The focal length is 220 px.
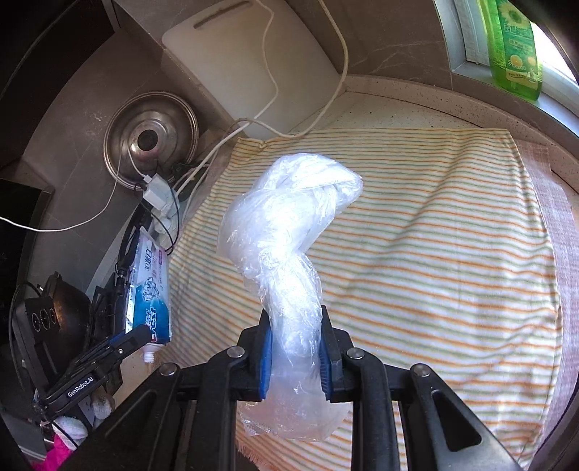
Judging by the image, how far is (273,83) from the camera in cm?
36.2

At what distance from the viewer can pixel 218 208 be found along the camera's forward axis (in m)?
0.387

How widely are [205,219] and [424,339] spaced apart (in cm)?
38.8

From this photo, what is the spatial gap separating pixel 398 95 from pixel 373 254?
367 mm

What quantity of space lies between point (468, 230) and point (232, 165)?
0.436 metres

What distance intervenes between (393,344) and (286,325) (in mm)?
119

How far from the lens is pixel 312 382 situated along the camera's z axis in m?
0.089

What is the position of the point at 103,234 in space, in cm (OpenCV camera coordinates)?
(-66.0, -5.7, 57.1)

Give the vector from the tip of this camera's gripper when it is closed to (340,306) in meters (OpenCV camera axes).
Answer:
(0.045, 0.016, 0.074)

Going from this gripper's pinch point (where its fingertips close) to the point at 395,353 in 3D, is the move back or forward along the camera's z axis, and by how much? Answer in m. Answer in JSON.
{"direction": "forward", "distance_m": 0.026}

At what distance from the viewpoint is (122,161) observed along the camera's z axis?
0.467 m

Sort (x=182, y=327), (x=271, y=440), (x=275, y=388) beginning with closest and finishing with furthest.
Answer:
(x=275, y=388), (x=271, y=440), (x=182, y=327)

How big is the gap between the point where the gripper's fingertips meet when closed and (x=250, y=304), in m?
0.143

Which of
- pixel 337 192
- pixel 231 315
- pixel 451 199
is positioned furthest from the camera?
pixel 231 315

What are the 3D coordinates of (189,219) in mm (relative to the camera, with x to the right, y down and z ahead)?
(-214, -66, 424)

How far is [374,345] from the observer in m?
0.168

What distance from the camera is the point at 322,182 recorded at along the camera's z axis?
0.130 metres

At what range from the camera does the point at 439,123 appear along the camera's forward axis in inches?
10.72

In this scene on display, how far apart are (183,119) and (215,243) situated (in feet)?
1.486

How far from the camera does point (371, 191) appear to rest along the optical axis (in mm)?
260

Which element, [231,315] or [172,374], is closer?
[172,374]

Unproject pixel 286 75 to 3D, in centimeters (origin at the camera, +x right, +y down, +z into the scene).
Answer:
(-1.2, -37.1, 36.2)

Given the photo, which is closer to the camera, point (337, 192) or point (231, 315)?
point (337, 192)

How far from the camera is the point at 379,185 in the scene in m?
0.258

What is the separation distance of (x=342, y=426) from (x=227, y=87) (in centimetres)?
53.3

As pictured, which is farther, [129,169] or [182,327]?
[129,169]

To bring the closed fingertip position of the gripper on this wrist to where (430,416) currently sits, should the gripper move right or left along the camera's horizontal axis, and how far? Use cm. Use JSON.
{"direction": "right", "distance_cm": 4.0}
